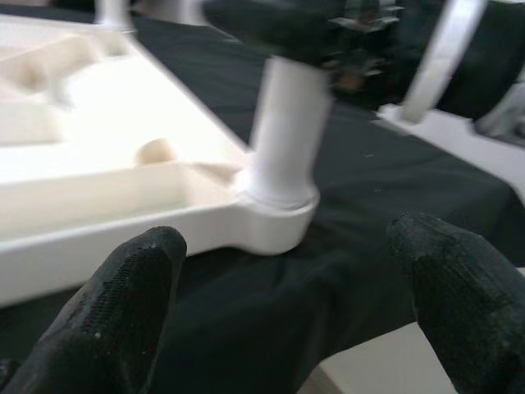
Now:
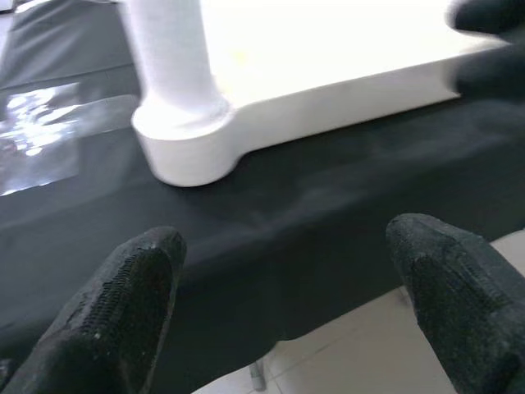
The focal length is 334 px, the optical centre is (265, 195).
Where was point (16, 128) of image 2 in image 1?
out of view
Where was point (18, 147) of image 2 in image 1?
out of view
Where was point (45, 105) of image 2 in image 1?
out of view
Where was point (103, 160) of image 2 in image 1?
out of view
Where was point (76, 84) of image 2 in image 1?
out of view
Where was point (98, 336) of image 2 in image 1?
on the gripper
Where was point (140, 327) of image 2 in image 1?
on the gripper
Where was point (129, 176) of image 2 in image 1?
out of view
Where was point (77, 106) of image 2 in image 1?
out of view
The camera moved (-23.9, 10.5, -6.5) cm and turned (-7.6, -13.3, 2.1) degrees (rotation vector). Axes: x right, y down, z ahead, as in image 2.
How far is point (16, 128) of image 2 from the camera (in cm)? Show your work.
Match in image 1: out of view, so can't triangulate
Estimated depth ≈ 26.3 cm
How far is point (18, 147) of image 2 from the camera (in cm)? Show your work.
Match in image 1: out of view, so can't triangulate
Estimated depth ≈ 24.4 cm
